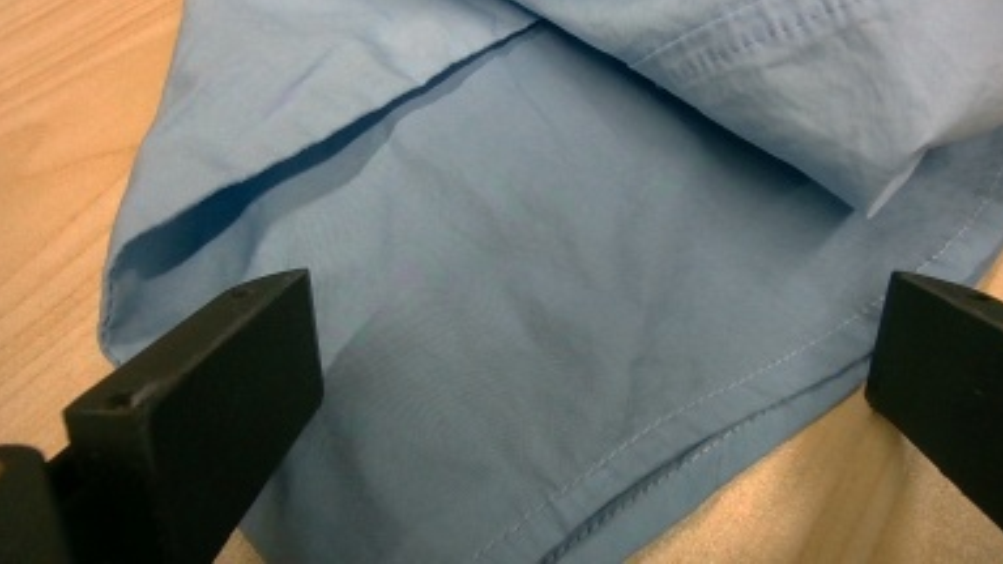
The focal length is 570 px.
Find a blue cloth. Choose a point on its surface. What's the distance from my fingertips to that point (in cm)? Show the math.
Where the fingertips would meet: at (591, 288), depth ≈ 11.4 cm
Blue cloth: at (578, 262), depth ≈ 10.5 cm
Forward = object depth - fingertip depth = 10.5 - 11.4 = -0.9 cm
Right of the fingertips ≈ -0.3 cm
Down from the fingertips ≈ -0.5 cm
Straight-line distance = sqrt(forward^2 + right^2 + down^2) = sqrt((-0.9)^2 + (-0.3)^2 + (-0.5)^2) = 1.1 cm
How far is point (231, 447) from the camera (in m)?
0.06
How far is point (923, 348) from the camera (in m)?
0.08
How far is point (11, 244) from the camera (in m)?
0.11
